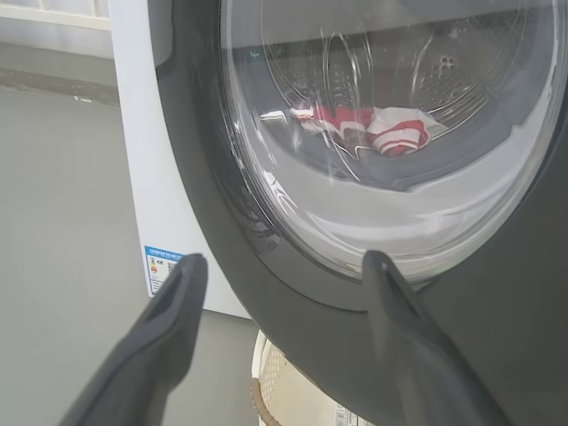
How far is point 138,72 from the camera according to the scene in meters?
0.445

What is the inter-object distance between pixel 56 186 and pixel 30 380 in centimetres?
51.5

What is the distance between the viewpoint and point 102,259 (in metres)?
0.764

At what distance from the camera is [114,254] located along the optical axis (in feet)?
2.544

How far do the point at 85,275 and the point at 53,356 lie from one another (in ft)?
0.568

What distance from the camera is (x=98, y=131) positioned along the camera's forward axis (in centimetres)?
117.8

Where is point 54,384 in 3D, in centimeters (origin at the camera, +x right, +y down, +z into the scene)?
(-32.5, 24.4, 55.1)

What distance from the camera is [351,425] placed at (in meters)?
0.535

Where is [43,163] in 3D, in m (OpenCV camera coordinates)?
(-0.607, -0.124, 1.008)

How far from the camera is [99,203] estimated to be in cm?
89.6

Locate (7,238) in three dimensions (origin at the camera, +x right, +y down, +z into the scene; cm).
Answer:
(-55.0, 5.1, 78.5)

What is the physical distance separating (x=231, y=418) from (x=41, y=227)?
0.575 metres

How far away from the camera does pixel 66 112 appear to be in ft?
4.116

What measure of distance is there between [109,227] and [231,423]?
492 mm

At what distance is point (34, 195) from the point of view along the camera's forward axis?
0.901 metres

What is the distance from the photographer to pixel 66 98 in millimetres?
1327
